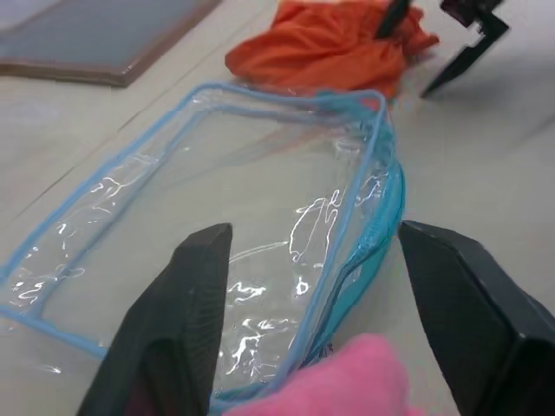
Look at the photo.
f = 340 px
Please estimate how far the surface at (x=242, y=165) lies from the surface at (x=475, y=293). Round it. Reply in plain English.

The distance from the surface at (x=242, y=165) to the surface at (x=475, y=293) is 0.22 meters.

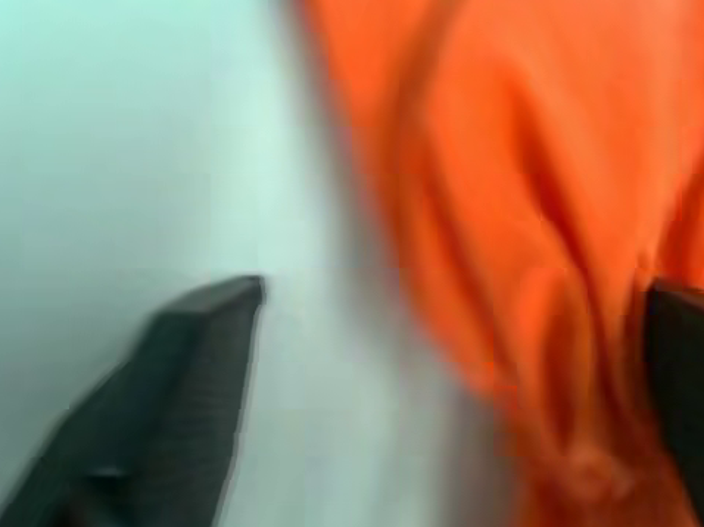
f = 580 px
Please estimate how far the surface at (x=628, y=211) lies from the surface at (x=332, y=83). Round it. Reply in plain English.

The distance from the surface at (x=628, y=211) to the surface at (x=332, y=83) is 0.06 meters.

